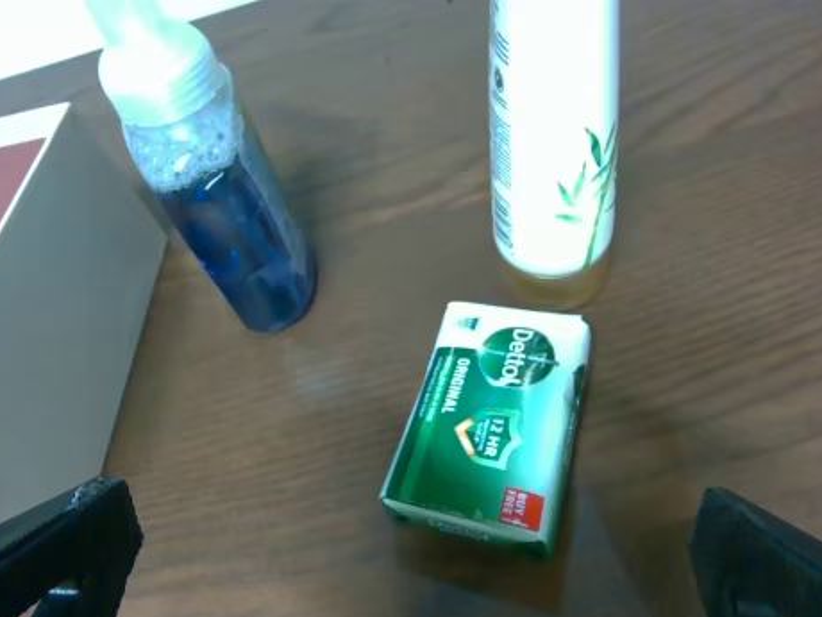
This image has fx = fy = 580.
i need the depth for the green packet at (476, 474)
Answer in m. 0.191
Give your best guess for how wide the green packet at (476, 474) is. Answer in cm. 5.5
